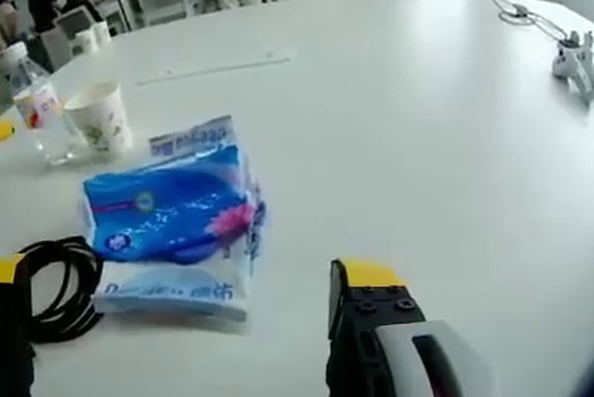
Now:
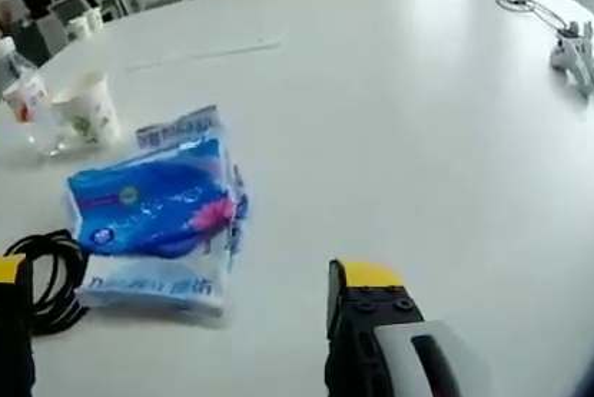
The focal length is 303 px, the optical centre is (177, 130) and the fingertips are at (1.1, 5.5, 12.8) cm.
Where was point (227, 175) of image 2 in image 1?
[245, 181]
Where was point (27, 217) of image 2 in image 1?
[37, 223]
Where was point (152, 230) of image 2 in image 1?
[169, 236]
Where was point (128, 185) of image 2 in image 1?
[144, 191]
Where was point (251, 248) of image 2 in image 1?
[270, 254]
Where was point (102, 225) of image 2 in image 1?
[117, 231]
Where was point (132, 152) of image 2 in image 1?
[145, 161]
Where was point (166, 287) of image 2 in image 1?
[186, 292]
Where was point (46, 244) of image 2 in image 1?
[57, 250]
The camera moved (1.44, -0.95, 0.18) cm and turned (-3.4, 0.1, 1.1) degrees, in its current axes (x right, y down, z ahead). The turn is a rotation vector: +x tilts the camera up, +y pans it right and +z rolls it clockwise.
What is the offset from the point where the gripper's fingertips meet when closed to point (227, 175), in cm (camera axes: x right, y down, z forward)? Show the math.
Same point in image 1: (245, 181)
Lens distortion: small
Corrected for the turn = (245, 181) rotated by (3.4, -0.1, -1.1) degrees = (245, 161)
Disparity in x = 245 - 227 = 18 px
Pixels from centre = 245 - 177 = 68 px
Depth = (focal length * move right - pixels from centre * move ahead) / disparity = (303 * 1.44 - 68 * 0.18) / 18 = (436.32 - 12.24) / 18 = 424.08 / 18 = 23.6 cm
Right of the camera = (x - centre x) * depth / focal length = (227 - 177) * 23.6 / 303 = 3.9 cm
Down from the camera = (y - centre y) * depth / focal length = (175 - 130) * 23.6 / 303 = 3.5 cm
From the fingertips = (right, down, depth) - fingertips = (3.9, 3.5, 23.6) - (1.1, 5.5, 12.8) = (2.8, -2.0, 10.8) cm
Would the fingertips close on that exact spot? no
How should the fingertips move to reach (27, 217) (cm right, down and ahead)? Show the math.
Same point in image 1: (37, 223)
Lens distortion: too large to triangulate
Depth: about 31.1 cm
Right of the camera: about -17.4 cm
Down from the camera: about 10.1 cm
From the fingertips = (right, down, depth) - fingertips = (-17.4, 10.1, 31.1) - (1.1, 5.5, 12.8) = (-18.5, 4.6, 18.3) cm
Would the fingertips close on that exact spot? no
